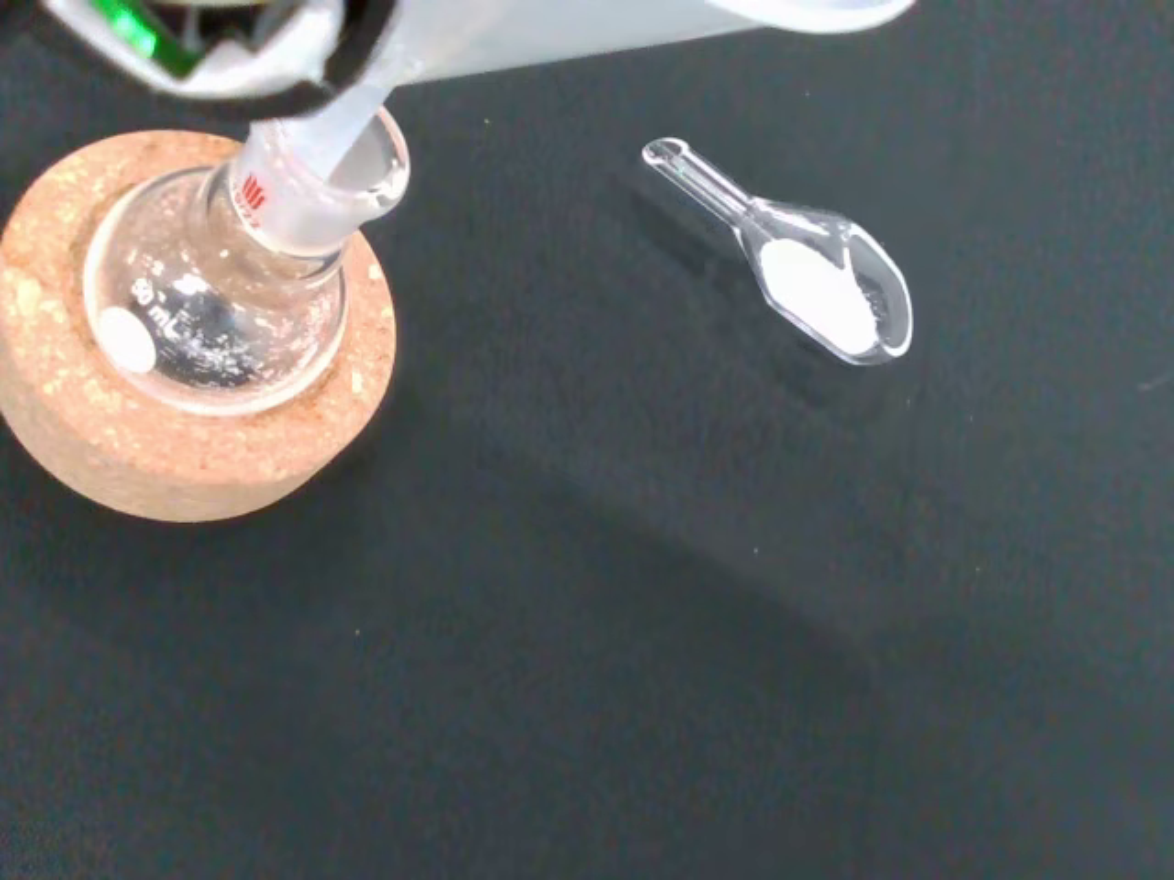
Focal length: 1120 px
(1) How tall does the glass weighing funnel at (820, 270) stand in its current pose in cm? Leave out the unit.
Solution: 2.0
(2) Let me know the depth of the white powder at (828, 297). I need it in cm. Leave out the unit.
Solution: 36.2
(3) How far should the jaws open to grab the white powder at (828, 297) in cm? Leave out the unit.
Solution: 2.1
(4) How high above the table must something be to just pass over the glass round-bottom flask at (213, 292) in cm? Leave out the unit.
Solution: 9.6
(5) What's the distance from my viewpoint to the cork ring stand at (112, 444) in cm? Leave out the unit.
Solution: 20.9
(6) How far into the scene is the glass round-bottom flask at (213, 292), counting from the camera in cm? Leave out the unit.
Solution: 21.0
